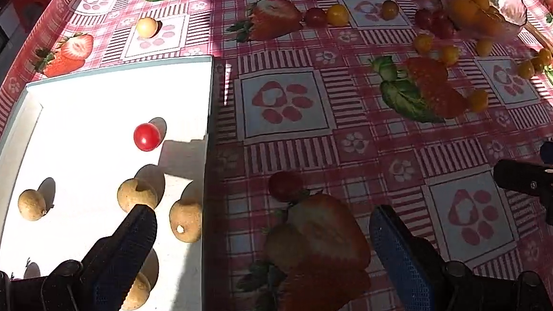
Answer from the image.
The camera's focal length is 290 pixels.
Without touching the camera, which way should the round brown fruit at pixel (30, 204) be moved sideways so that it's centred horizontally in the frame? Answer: right
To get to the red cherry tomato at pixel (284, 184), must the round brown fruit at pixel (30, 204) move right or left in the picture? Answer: right
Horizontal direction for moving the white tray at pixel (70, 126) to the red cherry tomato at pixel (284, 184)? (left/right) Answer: right
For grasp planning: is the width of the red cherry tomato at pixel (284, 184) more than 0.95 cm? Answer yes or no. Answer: yes
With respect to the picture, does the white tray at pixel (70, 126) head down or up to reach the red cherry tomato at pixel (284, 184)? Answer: down
